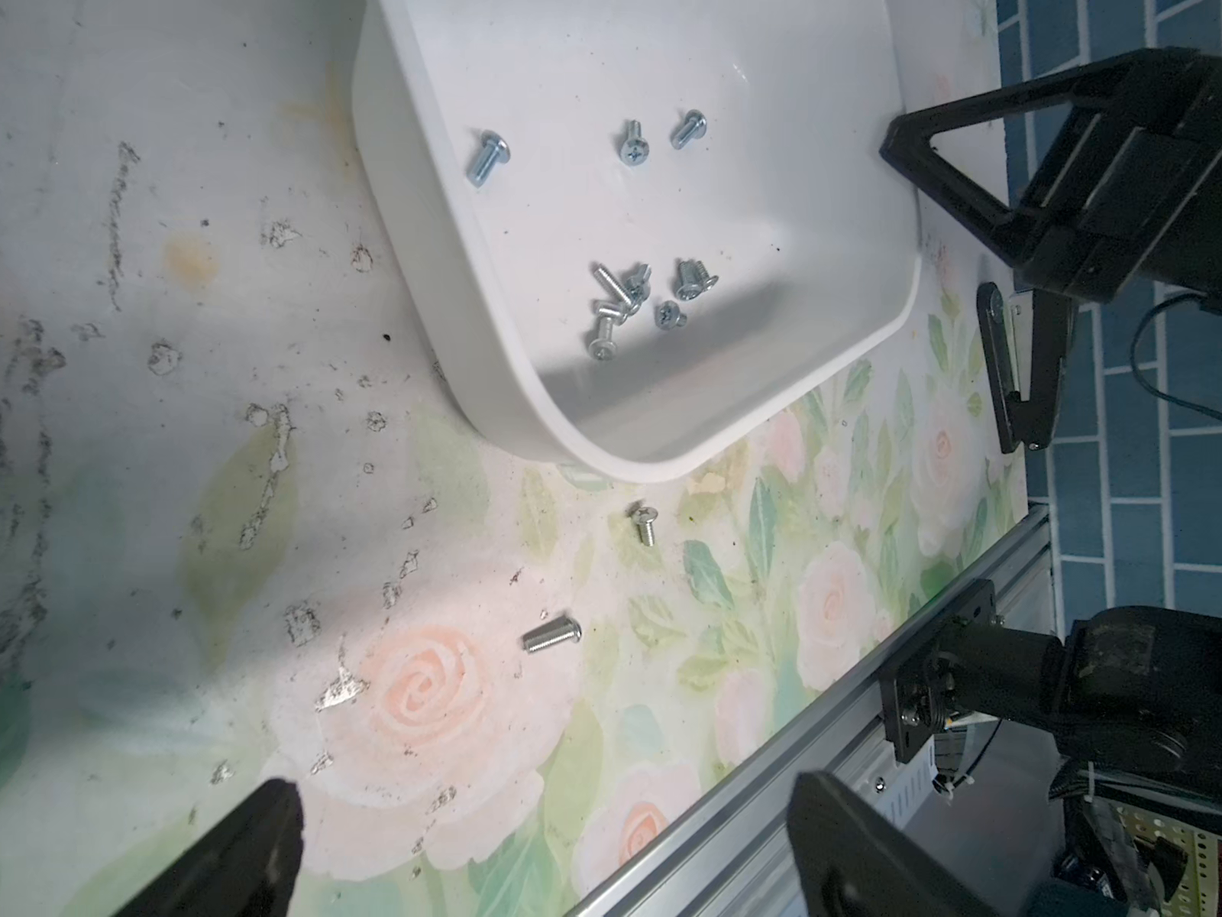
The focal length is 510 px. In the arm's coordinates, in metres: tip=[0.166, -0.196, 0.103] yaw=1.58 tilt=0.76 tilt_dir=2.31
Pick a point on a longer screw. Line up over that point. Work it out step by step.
Longer screw: pixel (495, 150)
Where the gripper would land: (388, 653)
Offset right in the picture: about 0.034 m
Offset up in the picture: about 0.163 m
Picture right, in the arm's axes = (cos(yaw), sin(yaw)) = (cos(1.58), sin(1.58)) = (-0.009, 1.000)
Picture up, in the arm's axes = (-sin(yaw), cos(yaw)) = (-1.000, -0.009)
Move = offset right * picture right + offset up * picture up = 0.034 * (-0.009, 1.000) + 0.163 * (-1.000, -0.009) = (-0.163, 0.033) m
Goal = tip + move = (0.166, -0.196) + (-0.163, 0.033) = (0.003, -0.163) m
Distance to move = sqrt((-0.163)^2 + 0.033^2) = 0.166 m
Lined up before the move (within 0.02 m)? 0.166 >= 0.02, so no
